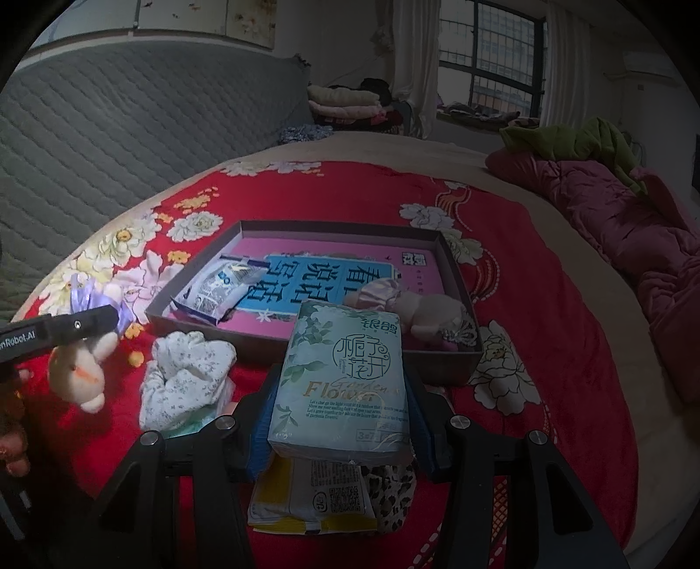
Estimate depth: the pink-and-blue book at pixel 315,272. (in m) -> 0.316 metres
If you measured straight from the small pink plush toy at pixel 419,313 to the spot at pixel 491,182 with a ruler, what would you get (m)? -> 0.828 metres
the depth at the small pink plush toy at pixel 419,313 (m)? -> 0.208 metres
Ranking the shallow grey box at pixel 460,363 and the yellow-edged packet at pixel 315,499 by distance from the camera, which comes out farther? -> the shallow grey box
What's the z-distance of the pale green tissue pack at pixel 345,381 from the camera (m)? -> 0.100 metres
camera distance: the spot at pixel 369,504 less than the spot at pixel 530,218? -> yes
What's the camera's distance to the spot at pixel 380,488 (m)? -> 0.122 metres
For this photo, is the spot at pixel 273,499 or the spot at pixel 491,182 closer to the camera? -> the spot at pixel 273,499
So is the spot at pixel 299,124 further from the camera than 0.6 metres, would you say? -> yes
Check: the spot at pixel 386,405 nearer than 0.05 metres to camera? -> no
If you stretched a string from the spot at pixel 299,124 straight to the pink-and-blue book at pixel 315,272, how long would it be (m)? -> 1.544 metres
